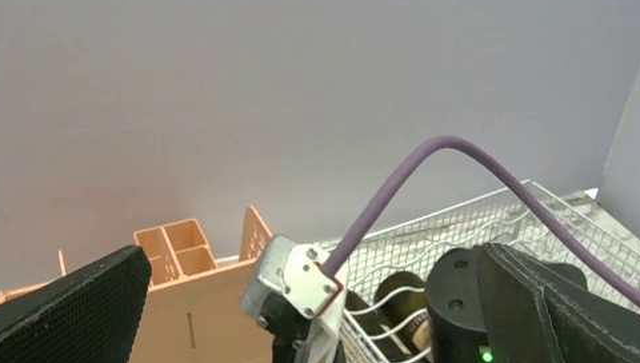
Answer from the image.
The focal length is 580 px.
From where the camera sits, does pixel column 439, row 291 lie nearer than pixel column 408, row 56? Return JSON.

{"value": true}

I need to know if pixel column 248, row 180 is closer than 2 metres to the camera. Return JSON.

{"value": true}

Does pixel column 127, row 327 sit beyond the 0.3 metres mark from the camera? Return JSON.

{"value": false}

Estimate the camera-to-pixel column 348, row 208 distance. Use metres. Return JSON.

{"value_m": 0.905}

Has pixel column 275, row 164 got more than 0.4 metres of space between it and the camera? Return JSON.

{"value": true}

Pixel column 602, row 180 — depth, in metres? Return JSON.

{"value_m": 1.069}

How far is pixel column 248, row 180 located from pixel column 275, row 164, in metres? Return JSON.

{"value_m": 0.044}

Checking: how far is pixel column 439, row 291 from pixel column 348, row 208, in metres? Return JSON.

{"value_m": 0.653}

